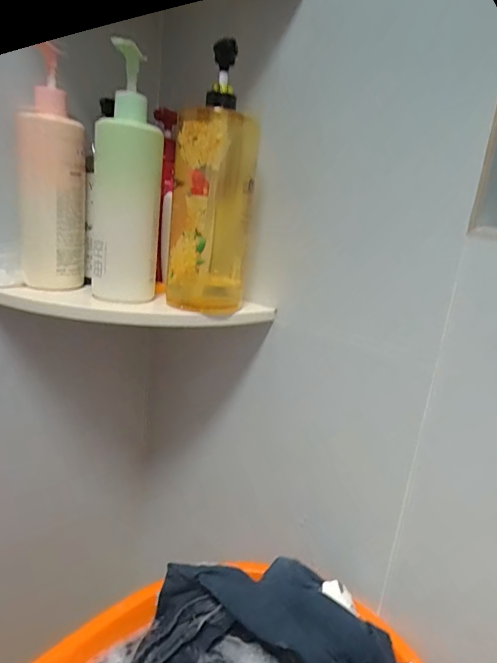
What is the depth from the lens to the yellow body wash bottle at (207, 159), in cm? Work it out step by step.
Opposite edges: (228, 38), (200, 312)
Real size across the line of sight ≈ 32.3 cm
Size in pixels = √((228 − 200)² + (312 − 38)²) = 275 px
Focal length ≈ 430 px
Depth = focal length × real size ÷ size in pixels = 430 × 32.3 ÷ 275 = 50.5 cm
